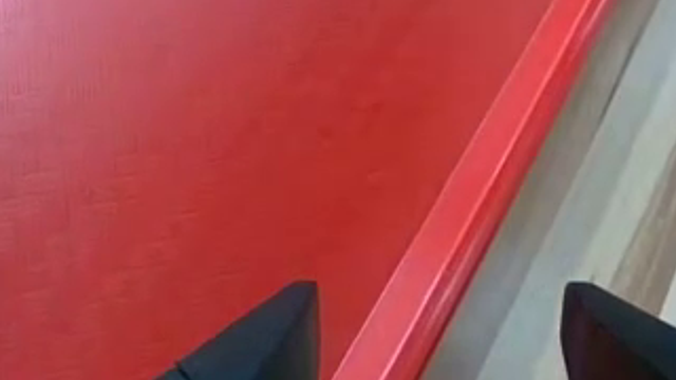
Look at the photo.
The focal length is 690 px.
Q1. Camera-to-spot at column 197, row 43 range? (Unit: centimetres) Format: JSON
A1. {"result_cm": 26.1}

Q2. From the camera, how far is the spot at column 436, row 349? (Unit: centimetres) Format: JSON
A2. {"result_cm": 21.0}

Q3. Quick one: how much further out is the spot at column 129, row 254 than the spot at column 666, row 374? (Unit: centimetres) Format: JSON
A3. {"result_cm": 15.1}

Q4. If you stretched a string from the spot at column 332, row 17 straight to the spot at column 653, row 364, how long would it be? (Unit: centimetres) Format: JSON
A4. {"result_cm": 21.5}

